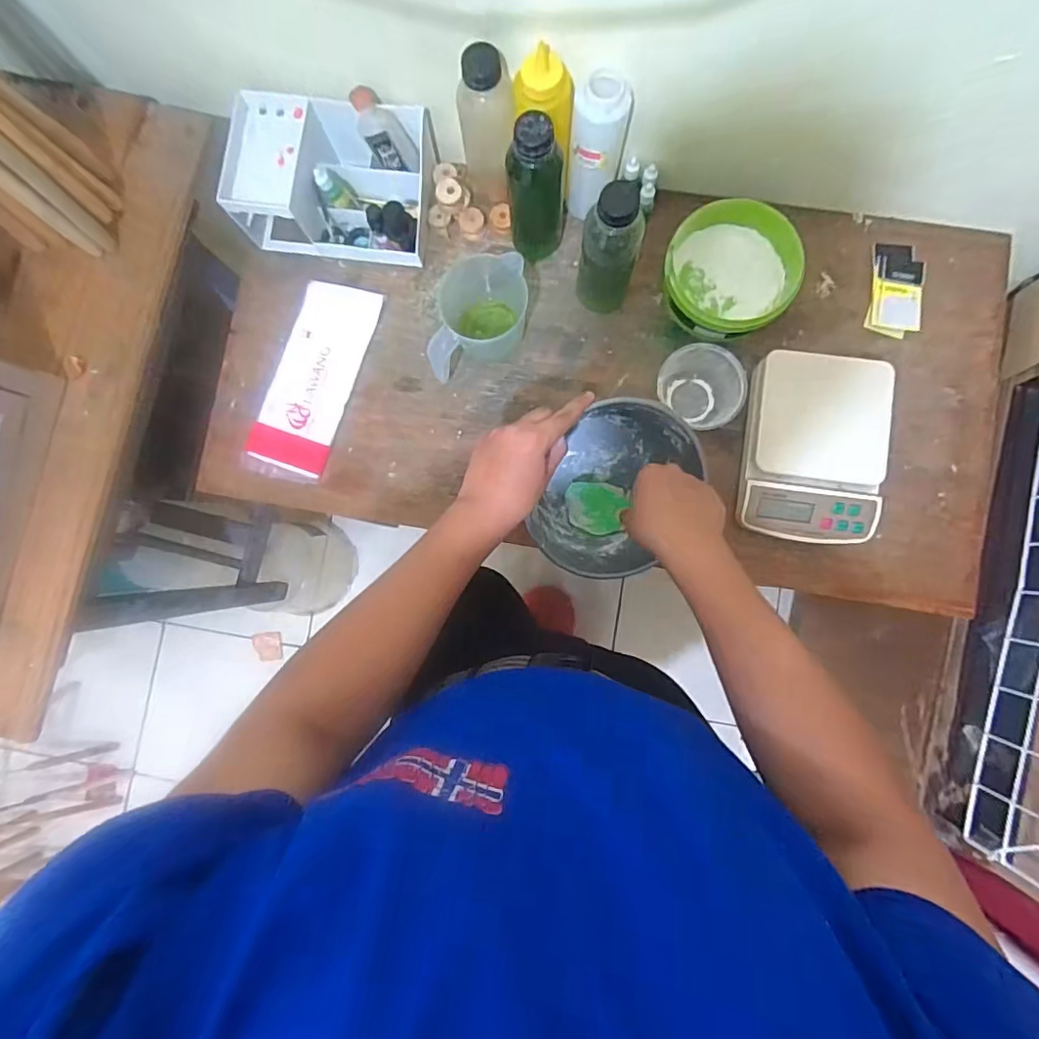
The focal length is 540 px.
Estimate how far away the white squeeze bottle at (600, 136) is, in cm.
62.7
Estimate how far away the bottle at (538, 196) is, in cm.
62.5
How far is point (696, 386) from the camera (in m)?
0.644
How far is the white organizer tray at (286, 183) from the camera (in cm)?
69.0
